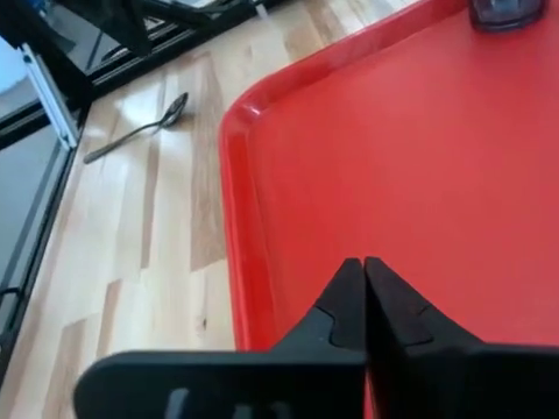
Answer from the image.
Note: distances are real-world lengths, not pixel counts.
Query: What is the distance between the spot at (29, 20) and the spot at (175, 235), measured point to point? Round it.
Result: 41 cm
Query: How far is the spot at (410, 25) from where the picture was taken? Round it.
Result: 37 cm
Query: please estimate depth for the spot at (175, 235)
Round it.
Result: 35 cm
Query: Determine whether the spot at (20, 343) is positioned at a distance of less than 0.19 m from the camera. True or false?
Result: false
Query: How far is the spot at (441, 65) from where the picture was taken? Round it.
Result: 32 cm
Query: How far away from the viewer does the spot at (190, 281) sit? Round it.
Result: 31 cm
